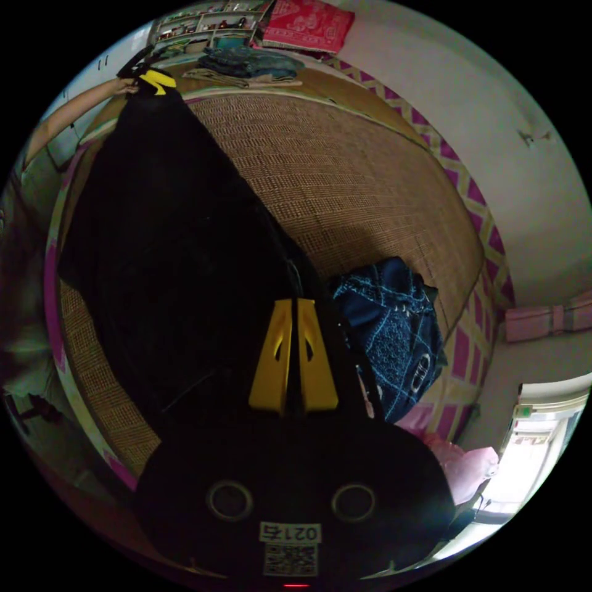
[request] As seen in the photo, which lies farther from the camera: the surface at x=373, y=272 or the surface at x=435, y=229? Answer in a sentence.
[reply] Checking the surface at x=373, y=272 against the surface at x=435, y=229, the farther from the camera turns out to be the surface at x=435, y=229.
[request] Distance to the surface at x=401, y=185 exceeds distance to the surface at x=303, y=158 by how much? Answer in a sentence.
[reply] From the viewpoint, the surface at x=401, y=185 is farther than the surface at x=303, y=158 by approximately 0.168 m.
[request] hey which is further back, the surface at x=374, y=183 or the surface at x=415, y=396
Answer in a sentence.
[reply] Comparing the surface at x=415, y=396 and the surface at x=374, y=183, the more distant object is the surface at x=374, y=183.
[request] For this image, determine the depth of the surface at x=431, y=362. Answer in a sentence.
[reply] The camera is separated from the surface at x=431, y=362 by 0.387 m.
